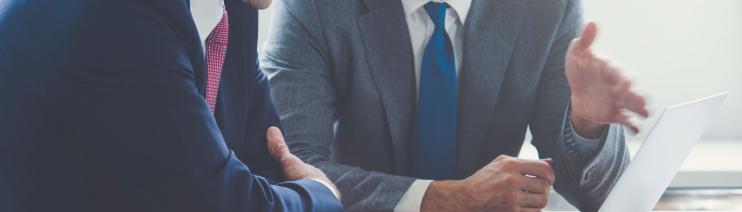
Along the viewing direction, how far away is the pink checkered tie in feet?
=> Roughly 6.3 ft.
